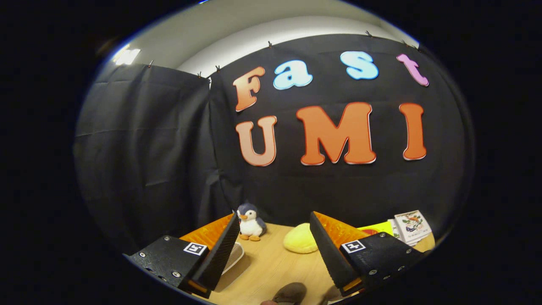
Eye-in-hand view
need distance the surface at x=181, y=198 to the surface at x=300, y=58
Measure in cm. 124.4 cm.
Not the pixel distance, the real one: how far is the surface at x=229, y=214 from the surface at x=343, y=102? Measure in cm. 115.0 cm.
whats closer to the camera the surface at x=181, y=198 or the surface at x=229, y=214 The surface at x=181, y=198.
